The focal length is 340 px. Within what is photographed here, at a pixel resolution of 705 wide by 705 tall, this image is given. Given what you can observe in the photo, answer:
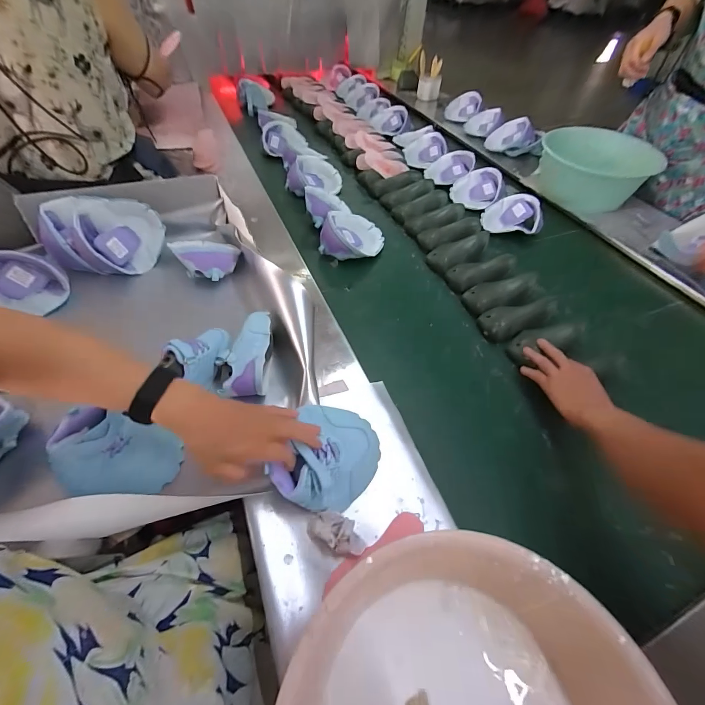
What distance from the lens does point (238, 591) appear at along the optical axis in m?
0.423

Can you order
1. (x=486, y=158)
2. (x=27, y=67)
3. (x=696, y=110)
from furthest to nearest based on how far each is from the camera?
(x=486, y=158)
(x=696, y=110)
(x=27, y=67)

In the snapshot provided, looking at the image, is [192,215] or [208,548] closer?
[208,548]

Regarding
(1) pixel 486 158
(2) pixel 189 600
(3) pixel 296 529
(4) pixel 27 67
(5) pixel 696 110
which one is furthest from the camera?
(1) pixel 486 158

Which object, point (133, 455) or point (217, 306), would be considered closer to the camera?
point (133, 455)

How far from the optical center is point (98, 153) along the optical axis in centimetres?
71.7

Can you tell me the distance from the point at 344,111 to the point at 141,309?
46.36 inches

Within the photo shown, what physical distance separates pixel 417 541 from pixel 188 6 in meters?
1.945

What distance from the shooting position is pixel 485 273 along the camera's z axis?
30.10 inches

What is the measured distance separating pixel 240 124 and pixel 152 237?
111.7 centimetres

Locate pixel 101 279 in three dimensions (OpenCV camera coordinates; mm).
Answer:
(-522, -152, 705)

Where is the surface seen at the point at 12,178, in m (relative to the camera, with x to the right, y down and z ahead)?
(-0.679, -0.347, 0.675)

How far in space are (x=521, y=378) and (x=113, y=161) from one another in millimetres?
983

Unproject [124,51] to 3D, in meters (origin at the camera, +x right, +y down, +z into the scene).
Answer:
(-0.480, -0.634, 0.712)

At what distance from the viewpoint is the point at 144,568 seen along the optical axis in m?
0.386

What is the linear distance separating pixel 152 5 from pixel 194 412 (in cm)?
174.3

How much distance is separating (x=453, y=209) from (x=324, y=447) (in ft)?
2.498

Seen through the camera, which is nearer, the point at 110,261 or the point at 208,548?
the point at 208,548

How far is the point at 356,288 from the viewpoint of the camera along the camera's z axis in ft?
2.528

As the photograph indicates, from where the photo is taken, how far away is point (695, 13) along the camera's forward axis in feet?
2.810

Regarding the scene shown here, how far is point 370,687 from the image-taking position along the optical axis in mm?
358

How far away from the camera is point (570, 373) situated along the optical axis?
562 mm

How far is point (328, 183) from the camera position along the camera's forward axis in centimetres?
106.4
